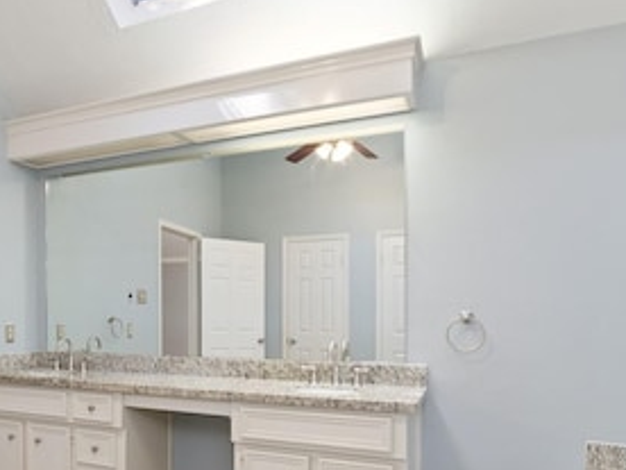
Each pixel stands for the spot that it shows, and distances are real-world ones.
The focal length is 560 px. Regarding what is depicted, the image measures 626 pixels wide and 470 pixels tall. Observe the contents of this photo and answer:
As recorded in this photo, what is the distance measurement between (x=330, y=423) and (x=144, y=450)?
3.63ft

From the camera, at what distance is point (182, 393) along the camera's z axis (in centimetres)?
251

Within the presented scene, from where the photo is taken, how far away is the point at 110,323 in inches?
131

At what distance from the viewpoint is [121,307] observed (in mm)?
3319

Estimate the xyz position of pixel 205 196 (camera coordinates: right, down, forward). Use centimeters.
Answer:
(-64, -21, 324)

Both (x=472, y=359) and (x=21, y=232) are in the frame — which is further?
(x=21, y=232)

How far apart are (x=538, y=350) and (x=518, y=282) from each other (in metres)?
0.31

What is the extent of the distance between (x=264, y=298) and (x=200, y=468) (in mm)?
1058

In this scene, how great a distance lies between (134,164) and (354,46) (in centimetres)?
136

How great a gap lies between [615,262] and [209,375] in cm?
193

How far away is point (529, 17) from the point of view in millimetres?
2879

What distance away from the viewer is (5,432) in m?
2.79

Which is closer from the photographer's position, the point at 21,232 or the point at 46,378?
the point at 46,378

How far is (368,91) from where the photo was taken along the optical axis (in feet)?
9.13

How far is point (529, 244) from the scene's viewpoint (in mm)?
2830

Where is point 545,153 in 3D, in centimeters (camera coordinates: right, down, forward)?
(95, -31, 288)

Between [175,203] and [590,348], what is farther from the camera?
[175,203]

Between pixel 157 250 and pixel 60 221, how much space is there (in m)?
0.81

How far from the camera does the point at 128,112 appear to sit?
3081 millimetres

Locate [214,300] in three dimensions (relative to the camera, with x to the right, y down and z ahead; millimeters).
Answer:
(-573, 379, 3129)

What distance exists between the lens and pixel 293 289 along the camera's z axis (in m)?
3.04
